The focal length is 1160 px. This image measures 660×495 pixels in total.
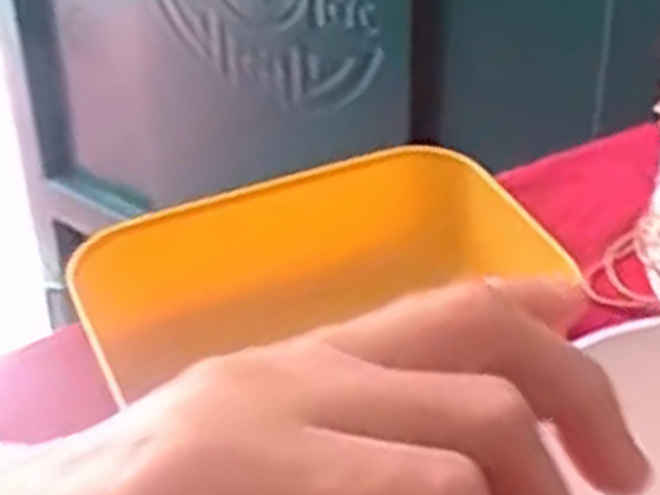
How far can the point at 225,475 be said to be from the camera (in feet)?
0.64

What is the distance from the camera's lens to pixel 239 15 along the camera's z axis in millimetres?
1032

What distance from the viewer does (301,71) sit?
3.184 ft

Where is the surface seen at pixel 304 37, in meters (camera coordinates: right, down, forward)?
(-0.021, -0.175, 0.963)

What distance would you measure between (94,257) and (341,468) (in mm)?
341

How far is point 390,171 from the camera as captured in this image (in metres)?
0.56

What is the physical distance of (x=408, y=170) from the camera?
563 millimetres

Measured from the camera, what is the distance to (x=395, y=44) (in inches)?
35.66

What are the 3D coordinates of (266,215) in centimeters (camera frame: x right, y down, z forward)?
(-2.9, -1.5, 55.0)

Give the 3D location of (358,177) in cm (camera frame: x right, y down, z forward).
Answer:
(1.4, -3.4, 55.8)

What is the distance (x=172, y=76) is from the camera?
1.43 meters

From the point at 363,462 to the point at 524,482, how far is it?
38 mm

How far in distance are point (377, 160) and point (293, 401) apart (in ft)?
1.18

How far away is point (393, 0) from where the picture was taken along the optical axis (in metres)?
0.88

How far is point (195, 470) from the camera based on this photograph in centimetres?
19.5
